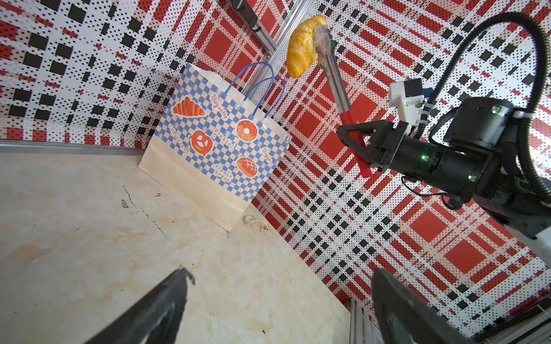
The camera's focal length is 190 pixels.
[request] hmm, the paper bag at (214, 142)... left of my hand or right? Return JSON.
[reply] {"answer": "left"}
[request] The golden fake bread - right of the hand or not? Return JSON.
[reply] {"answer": true}
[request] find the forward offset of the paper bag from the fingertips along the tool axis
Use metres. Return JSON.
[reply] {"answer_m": 0.360}
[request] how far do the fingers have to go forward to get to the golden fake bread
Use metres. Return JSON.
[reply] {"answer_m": 0.391}
